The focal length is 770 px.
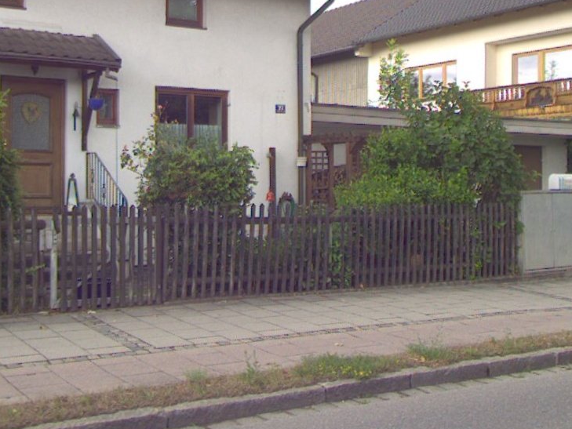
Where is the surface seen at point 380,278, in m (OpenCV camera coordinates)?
(1.17, 0.77, 9.99)

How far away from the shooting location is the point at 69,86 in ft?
39.1

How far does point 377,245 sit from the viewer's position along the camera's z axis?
9.98m

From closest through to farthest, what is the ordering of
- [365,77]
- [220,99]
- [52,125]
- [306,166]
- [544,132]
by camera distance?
1. [52,125]
2. [220,99]
3. [306,166]
4. [544,132]
5. [365,77]

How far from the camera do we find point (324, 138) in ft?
48.3

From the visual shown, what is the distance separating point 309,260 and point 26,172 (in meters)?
5.04

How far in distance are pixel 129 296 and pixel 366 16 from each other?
27368mm

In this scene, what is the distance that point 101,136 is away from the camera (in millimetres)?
12270

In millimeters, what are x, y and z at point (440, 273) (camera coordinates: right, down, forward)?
(2006, 736, 10538)

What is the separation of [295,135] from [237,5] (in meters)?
2.51

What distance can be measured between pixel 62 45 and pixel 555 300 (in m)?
7.39

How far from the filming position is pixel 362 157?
1109cm

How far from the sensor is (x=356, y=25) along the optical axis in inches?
1289

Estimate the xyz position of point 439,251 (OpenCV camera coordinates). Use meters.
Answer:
(2.12, 0.49, 11.17)

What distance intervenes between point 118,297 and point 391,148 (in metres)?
4.81

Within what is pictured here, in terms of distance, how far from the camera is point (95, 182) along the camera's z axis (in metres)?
12.2

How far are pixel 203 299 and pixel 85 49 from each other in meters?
4.86

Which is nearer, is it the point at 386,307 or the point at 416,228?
the point at 386,307

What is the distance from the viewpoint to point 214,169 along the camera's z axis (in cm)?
856

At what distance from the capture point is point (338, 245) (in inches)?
381

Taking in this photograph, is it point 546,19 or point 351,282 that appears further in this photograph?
point 546,19

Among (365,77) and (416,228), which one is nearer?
(416,228)

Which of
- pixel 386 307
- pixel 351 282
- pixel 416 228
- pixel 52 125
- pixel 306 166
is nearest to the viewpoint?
pixel 386 307
